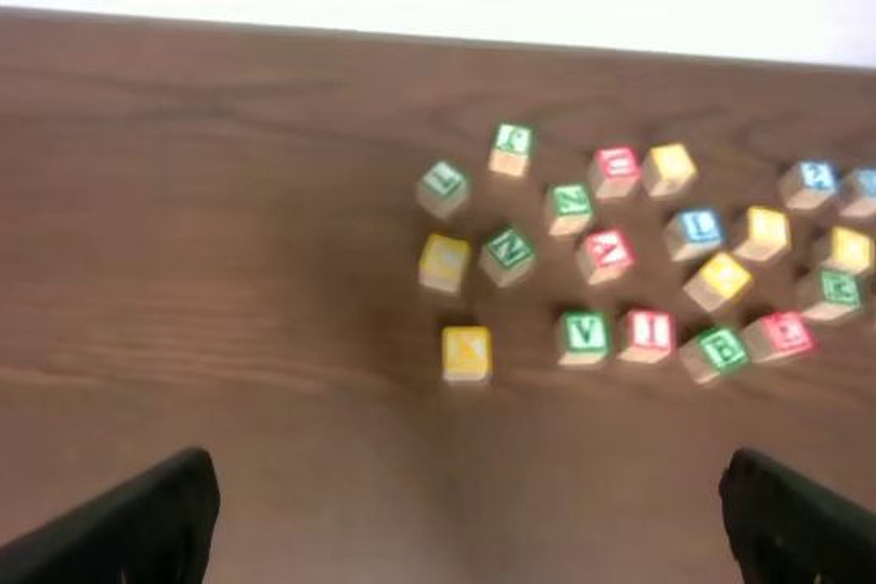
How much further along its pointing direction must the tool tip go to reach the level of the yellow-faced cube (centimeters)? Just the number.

24

